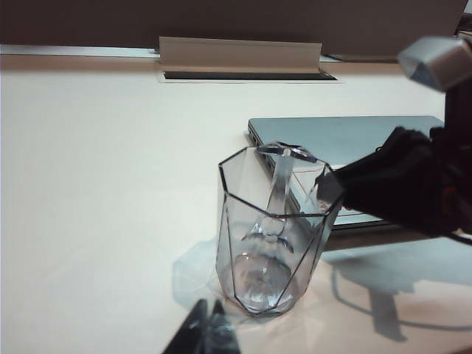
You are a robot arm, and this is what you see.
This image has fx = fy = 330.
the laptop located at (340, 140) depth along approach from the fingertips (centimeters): 35.4
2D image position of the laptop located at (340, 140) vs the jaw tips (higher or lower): higher
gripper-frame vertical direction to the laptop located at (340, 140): down
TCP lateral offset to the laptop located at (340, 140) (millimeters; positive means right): 137
